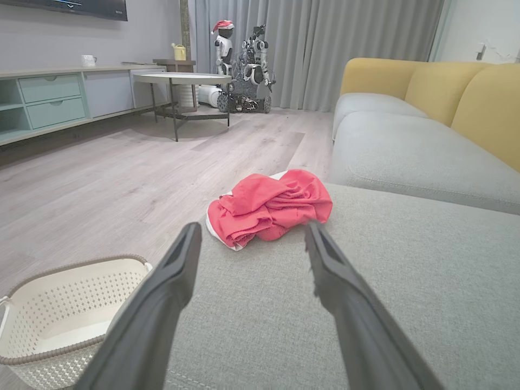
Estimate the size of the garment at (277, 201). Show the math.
Physical size ≈ 19.1 cm
Opposite edges: (207, 226), (323, 186)
Size in pixels = √((323 - 207)² + (226 - 186)²) = 123 px
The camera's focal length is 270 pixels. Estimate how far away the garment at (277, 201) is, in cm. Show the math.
Distance = focal length · physical size / size in pixels = 270 · 19.1 / 123 = 41.9 cm
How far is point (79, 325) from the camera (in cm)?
65.6
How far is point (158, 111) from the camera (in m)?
2.617
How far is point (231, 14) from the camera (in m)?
3.436
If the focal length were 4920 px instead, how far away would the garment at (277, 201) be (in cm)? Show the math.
Distance = focal length · physical size / size in pixels = 4920 · 19.1 / 123 = 764.0 cm
